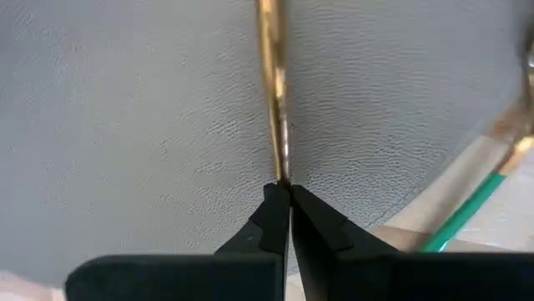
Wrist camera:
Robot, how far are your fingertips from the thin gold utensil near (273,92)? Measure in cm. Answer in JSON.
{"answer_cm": 4.2}
